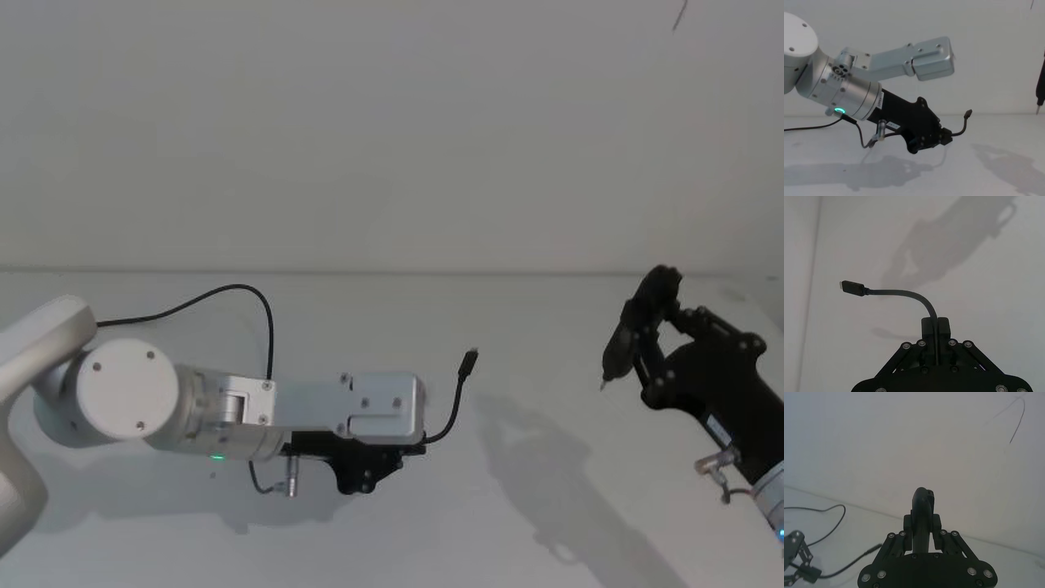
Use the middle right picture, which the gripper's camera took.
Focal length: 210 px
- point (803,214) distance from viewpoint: 63.5 cm
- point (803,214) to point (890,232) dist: 36.3 cm
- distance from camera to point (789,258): 54.5 cm
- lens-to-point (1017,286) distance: 25.2 cm
